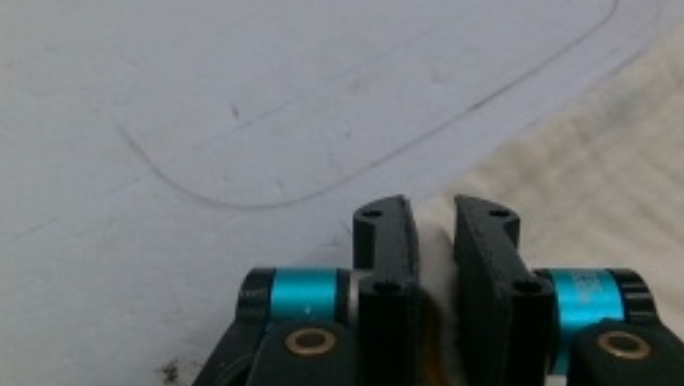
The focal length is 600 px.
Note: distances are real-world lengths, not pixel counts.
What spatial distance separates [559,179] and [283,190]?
56 millimetres

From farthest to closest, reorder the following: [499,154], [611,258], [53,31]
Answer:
[53,31] > [499,154] > [611,258]

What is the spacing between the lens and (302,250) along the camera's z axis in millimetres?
118

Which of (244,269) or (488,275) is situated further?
(244,269)

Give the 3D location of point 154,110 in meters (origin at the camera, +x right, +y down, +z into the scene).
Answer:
(-0.041, -0.018, 0.134)

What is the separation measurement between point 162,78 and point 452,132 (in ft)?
0.223

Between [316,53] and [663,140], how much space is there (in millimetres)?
87

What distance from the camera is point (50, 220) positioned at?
11.7 centimetres

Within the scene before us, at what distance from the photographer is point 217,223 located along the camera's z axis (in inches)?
4.71

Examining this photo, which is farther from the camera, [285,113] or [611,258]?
[285,113]

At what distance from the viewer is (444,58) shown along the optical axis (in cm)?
15.1

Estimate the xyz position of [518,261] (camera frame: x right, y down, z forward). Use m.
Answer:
(0.024, 0.009, 0.079)

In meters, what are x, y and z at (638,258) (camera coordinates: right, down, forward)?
(0.055, 0.012, 0.107)

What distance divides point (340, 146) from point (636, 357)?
0.081 meters

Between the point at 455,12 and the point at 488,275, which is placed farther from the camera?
the point at 455,12

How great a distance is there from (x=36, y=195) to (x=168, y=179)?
0.082ft

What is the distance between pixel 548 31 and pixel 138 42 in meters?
0.106

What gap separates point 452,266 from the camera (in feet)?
0.317

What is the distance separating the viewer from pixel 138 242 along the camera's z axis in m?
0.116

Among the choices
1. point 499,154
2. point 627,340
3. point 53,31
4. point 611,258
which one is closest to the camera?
point 627,340

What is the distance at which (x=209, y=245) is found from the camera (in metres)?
0.117

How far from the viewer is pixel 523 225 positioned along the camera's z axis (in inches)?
4.23

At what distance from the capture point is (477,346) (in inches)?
3.23
